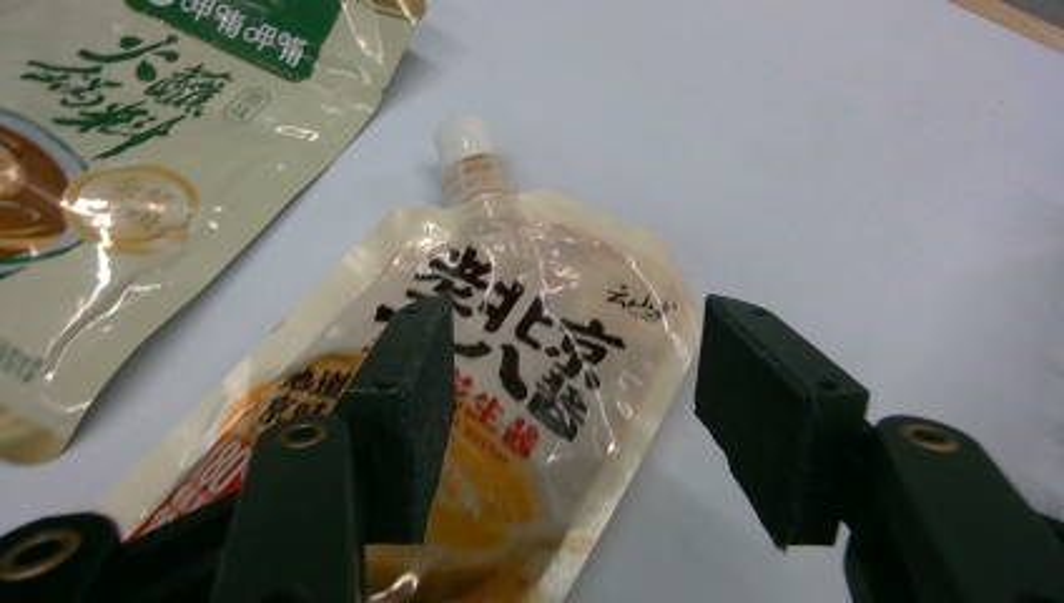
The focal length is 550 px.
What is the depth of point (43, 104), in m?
0.152
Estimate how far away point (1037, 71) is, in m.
0.269
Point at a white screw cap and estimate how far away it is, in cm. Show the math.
Location: (462, 134)
Edges: (438, 148), (487, 130)
Size in pixels = sqrt((487 - 438)^2 + (148 - 130)^2) = 52 px
Actual size: about 1.8 cm
Depth = focal length * actual size / size in pixels = 550 * 1.8 / 52 = 19.0 cm
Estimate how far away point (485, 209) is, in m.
0.161
